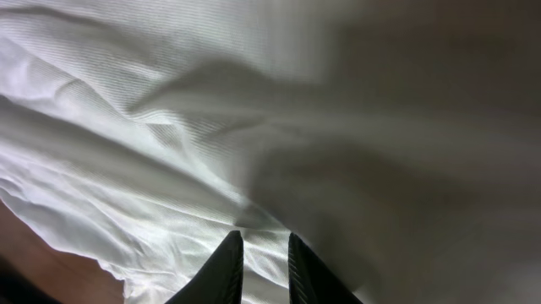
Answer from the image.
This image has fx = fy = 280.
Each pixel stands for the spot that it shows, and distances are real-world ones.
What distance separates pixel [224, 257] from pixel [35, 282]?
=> They're about 38.8 cm apart.
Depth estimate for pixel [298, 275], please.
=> 7.3 cm or so.
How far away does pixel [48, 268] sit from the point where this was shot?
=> I'd say 26.0 cm.
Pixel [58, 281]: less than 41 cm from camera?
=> Yes
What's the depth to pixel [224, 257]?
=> The depth is 7.2 cm.
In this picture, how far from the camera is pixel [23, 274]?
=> Somewhere near 32.4 cm.
